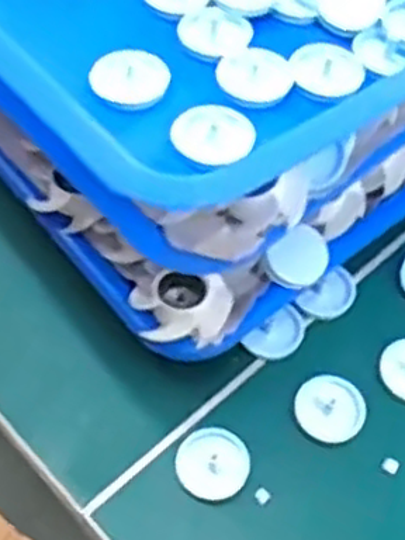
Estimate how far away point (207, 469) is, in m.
0.39
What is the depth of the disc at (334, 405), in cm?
40.4
